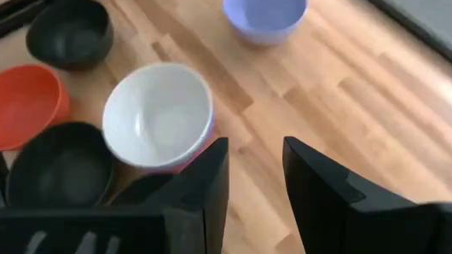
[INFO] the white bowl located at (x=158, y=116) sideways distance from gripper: 13.4 centimetres left.
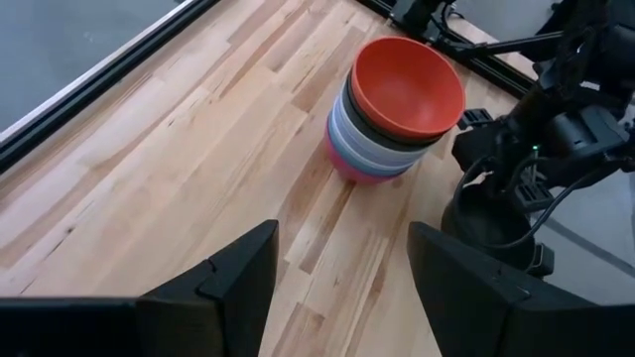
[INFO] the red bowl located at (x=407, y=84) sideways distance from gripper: 11.4 centimetres right.
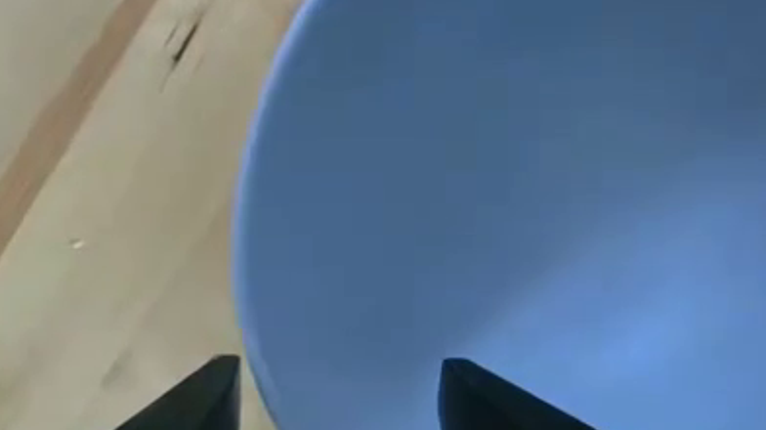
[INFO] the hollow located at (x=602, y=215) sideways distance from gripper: 6.3 centimetres right.
